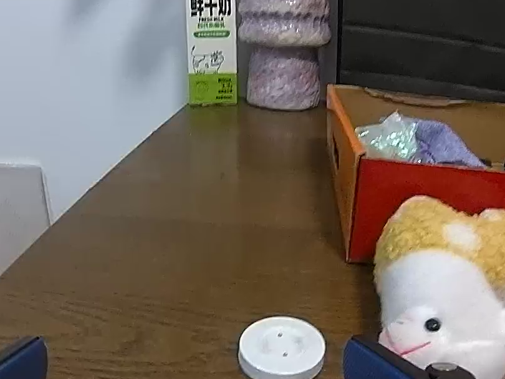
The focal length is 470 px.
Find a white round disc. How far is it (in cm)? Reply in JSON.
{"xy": [281, 351], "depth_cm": 20.8}
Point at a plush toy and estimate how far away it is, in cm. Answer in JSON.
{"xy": [459, 288], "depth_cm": 17.7}
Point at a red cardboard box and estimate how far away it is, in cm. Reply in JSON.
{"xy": [350, 182], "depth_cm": 28.0}
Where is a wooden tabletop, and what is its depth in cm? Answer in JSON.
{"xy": [150, 244], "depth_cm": 32.2}
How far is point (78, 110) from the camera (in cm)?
86.8
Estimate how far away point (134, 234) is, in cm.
33.5
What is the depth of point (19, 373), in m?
0.120
